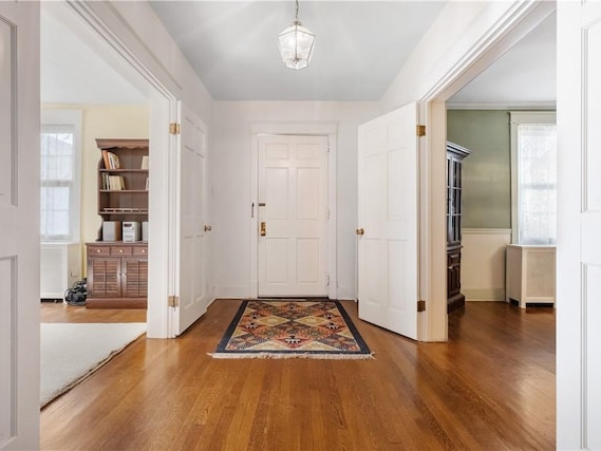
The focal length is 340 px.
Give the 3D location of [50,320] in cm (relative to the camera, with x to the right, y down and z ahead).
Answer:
(-257, 97, 341)

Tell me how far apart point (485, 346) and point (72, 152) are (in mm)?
5310

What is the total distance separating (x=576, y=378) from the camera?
1.23 meters

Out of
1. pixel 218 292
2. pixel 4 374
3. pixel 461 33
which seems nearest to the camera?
pixel 4 374

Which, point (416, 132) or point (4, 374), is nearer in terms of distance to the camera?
point (4, 374)

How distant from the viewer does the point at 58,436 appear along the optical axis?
150cm

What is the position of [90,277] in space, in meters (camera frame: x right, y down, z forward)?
(-2.49, 0.61, 3.95)

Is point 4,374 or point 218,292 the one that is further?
point 218,292

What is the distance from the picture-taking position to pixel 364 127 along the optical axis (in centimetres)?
349

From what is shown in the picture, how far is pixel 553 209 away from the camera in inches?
175

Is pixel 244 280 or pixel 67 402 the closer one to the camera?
pixel 67 402

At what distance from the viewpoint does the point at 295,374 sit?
7.08ft

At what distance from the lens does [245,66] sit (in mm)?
3342

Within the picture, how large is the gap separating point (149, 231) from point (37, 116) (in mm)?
1700

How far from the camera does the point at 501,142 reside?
14.7 ft

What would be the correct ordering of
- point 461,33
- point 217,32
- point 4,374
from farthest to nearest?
point 217,32 → point 461,33 → point 4,374

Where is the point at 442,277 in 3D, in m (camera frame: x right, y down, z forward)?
(1.21, 0.44, 2.90)

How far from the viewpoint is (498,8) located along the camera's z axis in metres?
1.77

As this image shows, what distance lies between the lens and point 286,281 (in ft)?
14.7

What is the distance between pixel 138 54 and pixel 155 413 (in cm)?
216

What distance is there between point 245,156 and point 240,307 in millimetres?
1931

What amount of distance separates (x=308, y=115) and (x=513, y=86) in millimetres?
2374

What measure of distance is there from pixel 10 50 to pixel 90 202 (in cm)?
389
